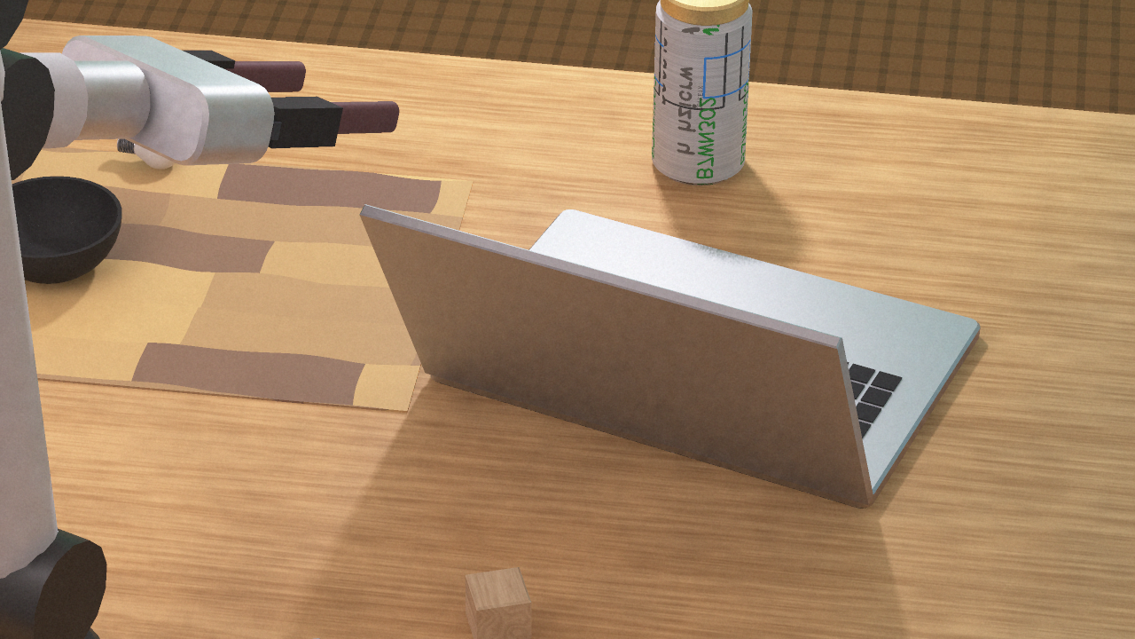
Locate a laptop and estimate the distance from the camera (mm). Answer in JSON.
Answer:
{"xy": [677, 346], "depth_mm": 1973}

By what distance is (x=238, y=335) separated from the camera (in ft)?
7.230

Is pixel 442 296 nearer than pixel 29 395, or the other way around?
pixel 29 395

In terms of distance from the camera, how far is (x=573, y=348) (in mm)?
2035

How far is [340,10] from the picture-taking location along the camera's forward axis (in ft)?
12.702

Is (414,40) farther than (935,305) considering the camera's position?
Yes

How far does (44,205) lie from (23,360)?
0.564 meters

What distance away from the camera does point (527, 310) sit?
2016mm

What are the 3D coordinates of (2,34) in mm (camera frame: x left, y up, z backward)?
(281, 142, -1613)

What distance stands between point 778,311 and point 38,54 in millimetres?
596

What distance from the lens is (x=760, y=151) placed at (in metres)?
2.400

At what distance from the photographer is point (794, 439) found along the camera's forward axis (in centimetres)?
201.6

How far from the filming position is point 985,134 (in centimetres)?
242.1

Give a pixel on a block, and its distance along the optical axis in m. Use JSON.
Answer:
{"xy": [498, 604], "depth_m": 1.932}

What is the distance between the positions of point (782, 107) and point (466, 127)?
0.239 m

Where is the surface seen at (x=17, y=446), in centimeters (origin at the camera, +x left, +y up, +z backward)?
(29.9, -6.9, -176.5)

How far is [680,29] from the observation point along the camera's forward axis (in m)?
2.284

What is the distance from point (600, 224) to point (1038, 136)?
356 mm

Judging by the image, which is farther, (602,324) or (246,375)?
(246,375)
